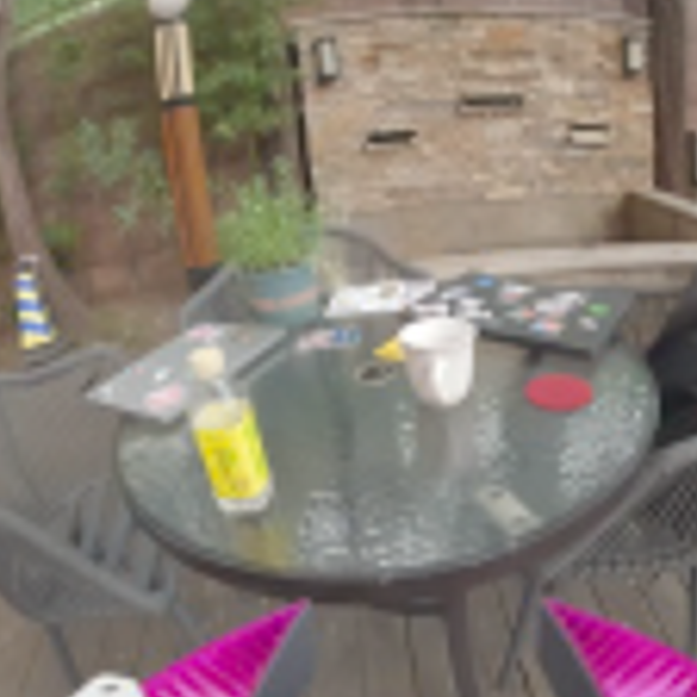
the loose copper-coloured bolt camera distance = Loose copper-coloured bolt not visible
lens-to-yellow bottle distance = 1.7 ft
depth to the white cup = 2.2 ft
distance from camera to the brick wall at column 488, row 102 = 10.8 ft
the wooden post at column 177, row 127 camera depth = 8.3 ft
